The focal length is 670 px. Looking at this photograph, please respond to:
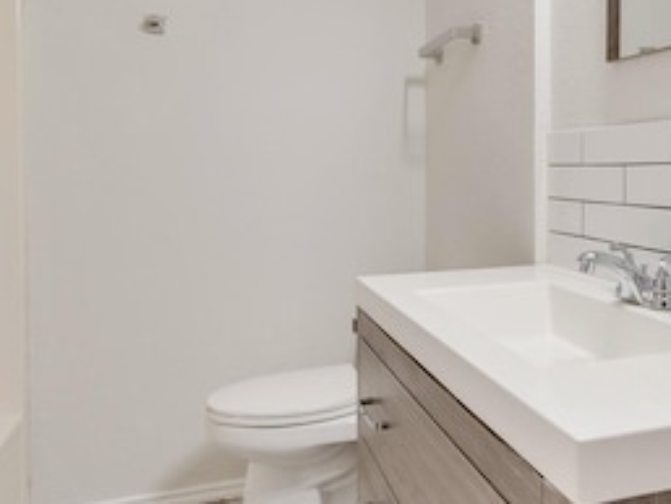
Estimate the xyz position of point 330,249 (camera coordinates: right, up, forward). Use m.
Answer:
(0.01, 0.02, 2.27)

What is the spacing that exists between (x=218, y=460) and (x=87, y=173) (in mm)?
972

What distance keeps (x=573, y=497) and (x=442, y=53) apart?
171cm

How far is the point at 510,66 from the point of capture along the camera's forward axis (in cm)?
155

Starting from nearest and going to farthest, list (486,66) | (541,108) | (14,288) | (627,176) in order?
(627,176)
(541,108)
(486,66)
(14,288)

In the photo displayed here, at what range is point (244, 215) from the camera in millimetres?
2204

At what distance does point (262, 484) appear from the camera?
192 centimetres

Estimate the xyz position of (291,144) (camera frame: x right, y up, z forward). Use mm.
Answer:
(-124, 360, 2196)

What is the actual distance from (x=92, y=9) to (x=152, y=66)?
0.23 metres

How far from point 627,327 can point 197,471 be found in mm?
1645

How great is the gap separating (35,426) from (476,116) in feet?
5.07

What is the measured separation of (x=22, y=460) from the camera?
2133 mm

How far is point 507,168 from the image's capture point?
160 cm

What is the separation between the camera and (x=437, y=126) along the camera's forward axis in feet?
6.95

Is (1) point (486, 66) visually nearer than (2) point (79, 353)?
Yes

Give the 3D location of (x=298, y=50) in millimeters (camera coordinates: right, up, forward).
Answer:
(-103, 664, 2158)

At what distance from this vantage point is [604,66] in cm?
122

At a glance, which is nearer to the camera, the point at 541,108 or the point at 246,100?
the point at 541,108

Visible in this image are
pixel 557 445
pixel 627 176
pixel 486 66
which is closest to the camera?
pixel 557 445

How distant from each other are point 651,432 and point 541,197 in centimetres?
99

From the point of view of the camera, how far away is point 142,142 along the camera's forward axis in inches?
83.6

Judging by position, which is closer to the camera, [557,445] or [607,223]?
[557,445]

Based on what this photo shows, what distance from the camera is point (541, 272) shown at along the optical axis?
53.4 inches
